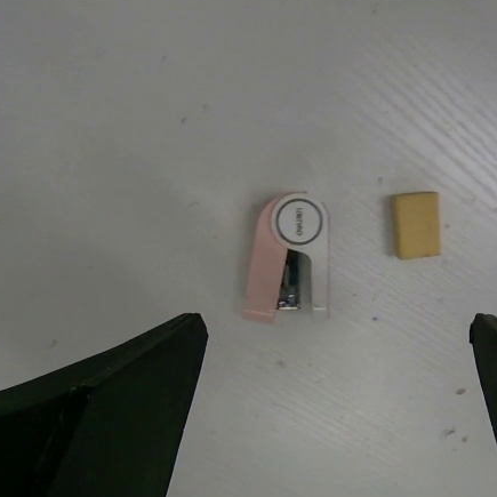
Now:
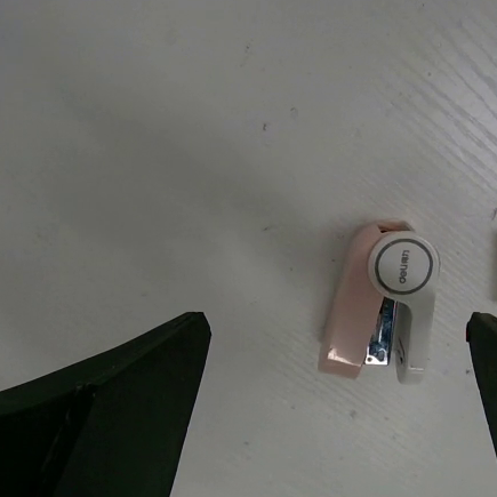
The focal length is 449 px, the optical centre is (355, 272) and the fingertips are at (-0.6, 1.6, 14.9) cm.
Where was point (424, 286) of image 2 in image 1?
[317, 236]
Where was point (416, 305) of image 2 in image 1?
[313, 254]
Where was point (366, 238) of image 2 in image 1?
[270, 204]
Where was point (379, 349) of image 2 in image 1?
[289, 295]
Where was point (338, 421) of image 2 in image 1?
[268, 370]
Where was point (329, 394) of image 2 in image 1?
[256, 345]
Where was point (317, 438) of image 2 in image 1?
[250, 386]
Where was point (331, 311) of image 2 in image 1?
[249, 270]
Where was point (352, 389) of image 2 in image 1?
[273, 336]
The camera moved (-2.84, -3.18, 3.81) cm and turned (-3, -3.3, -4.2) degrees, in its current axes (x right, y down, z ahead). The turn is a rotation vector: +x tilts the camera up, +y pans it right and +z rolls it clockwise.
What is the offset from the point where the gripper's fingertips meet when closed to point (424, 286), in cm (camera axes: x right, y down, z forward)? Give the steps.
In image 1: (317, 236)
Lens distortion: small
Without the rotation = (317, 236) rotated by (3, 3.3, 4.2) degrees = (346, 211)
Parallax in x = 346 - 424 = -78 px
Pixels from centre = 346 - 355 = -9 px
Depth = (focal length * move right - pixels from centre * move ahead) / parallax = (449 * (-2.84) - (-9) * 3.81) / (-78) = (-1275.16 - (-34.29)) / (-78) = -1240.87 / (-78) = 15.9 cm
Right of the camera = (x - centre x) * depth / focal length = (424 - 355) * 15.9 / 449 = 2.4 cm
Down from the camera = (y - centre y) * depth / focal length = (286 - 272) * 15.9 / 449 = 0.5 cm
Offset = (right, down, depth) - fingertips = (2.4, 0.5, 15.9) - (-0.6, 1.6, 14.9) = (3.0, -1.1, 1.0) cm
Would the fingertips close on that exact spot? no
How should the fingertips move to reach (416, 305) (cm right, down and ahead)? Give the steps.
In image 1: (313, 254)
Lens distortion: small
Without the rotation = (313, 254) rotated by (3, 3.3, 4.2) degrees = (341, 228)
Parallax in y = 228 - 305 = -77 px
Pixels from centre = 228 - 272 = -44 px
Depth = (focal length * move down - pixels from centre * move ahead) / parallax = (449 * (-3.18) - (-44) * 3.81) / (-77) = (-1427.82 - (-167.64)) / (-77) = -1260.18 / (-77) = 16.4 cm
Right of the camera = (x - centre x) * depth / focal length = (416 - 355) * 16.4 / 449 = 2.2 cm
Down from the camera = (y - centre y) * depth / focal length = (305 - 272) * 16.4 / 449 = 1.2 cm
Offset = (right, down, depth) - fingertips = (2.2, 1.2, 16.4) - (-0.6, 1.6, 14.9) = (2.8, -0.4, 1.5) cm
Would the fingertips close on that exact spot? maybe
